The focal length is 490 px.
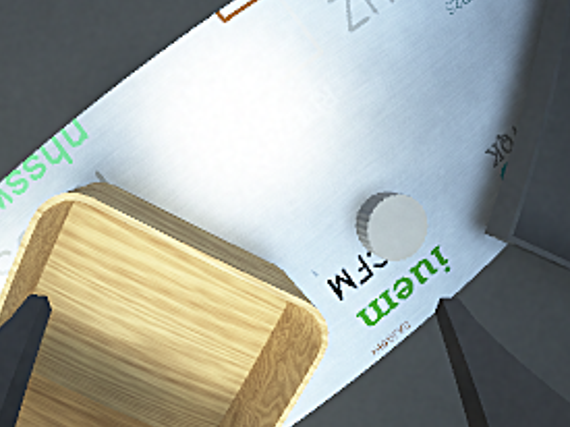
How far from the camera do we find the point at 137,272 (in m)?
0.30

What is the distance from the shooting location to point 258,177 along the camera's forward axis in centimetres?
31.0

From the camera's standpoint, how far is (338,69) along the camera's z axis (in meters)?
0.31

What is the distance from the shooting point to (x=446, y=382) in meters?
0.36

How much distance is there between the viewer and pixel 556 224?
0.36 meters

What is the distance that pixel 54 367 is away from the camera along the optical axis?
294 millimetres

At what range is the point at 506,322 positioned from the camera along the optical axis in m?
0.37

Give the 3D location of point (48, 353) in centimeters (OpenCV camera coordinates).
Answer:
(-15.5, 9.4, 29.2)

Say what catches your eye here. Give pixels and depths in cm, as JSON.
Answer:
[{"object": "bin", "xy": [154, 347], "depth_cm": 30.6}, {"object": "cap", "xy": [392, 226], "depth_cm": 31.0}]

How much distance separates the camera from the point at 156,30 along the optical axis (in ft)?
0.94
